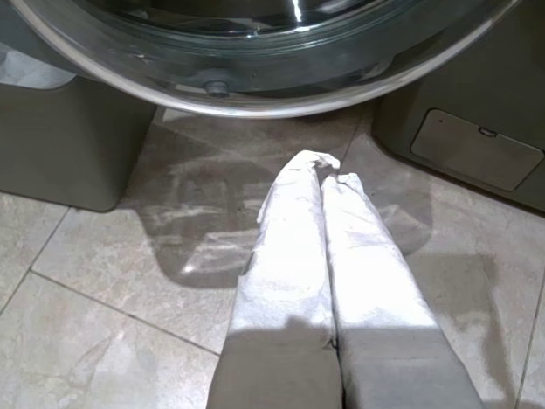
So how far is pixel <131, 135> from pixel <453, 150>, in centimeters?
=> approx 46 centimeters
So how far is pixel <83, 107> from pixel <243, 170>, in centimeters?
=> approx 32 centimeters
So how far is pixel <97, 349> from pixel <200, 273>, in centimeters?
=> approx 17 centimeters
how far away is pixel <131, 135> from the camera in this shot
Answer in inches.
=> Roughly 32 inches from the viewpoint.
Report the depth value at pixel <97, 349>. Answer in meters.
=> 0.74 meters, roughly.
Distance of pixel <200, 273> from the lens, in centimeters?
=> I'd say 80 centimeters.
